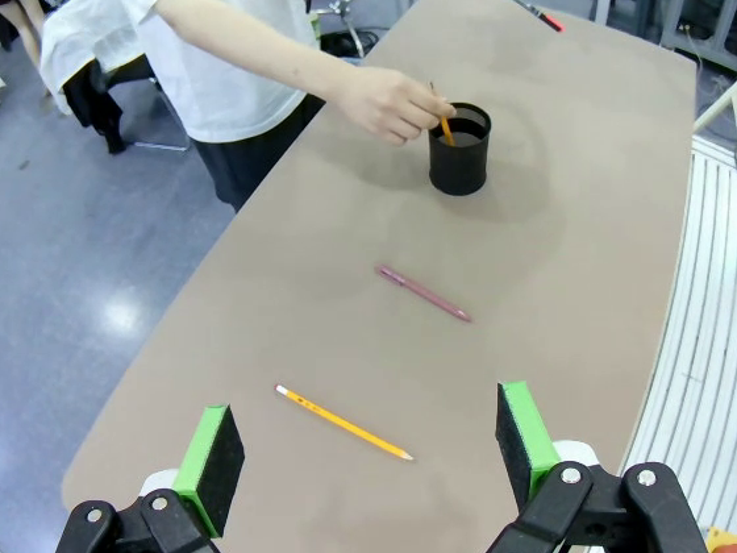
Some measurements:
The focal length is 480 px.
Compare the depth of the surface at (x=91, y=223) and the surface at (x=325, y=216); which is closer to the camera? the surface at (x=325, y=216)
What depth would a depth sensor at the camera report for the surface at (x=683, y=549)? 6.5 centimetres
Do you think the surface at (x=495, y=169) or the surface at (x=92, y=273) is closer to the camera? the surface at (x=495, y=169)
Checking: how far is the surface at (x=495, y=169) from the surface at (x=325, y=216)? 25.6 centimetres
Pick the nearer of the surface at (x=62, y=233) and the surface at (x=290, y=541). the surface at (x=290, y=541)
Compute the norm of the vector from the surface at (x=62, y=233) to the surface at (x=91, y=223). 18.8 centimetres
